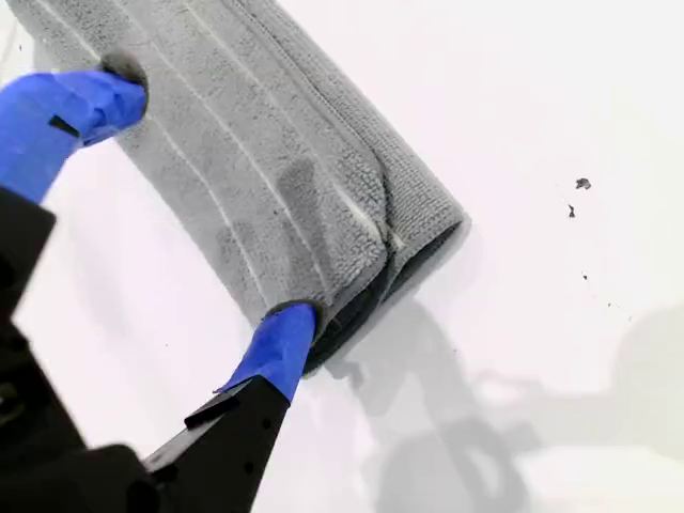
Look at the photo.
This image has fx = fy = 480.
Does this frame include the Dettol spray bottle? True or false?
false

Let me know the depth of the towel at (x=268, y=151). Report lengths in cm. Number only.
18.1

